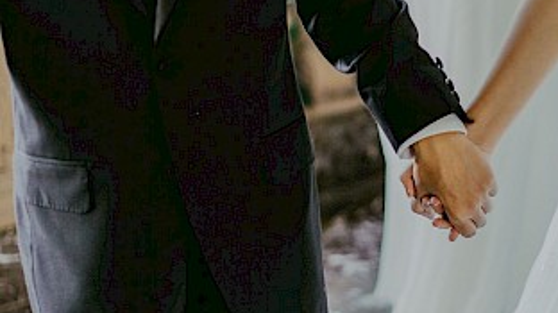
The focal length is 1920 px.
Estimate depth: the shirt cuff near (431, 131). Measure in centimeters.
~237.3 cm
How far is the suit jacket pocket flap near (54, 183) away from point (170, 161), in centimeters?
~13.9 cm
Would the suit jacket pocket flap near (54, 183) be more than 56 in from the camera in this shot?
yes
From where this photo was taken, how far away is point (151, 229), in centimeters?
~229.5 cm
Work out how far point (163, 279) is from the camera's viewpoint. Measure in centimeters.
~231.1 cm
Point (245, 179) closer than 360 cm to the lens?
yes
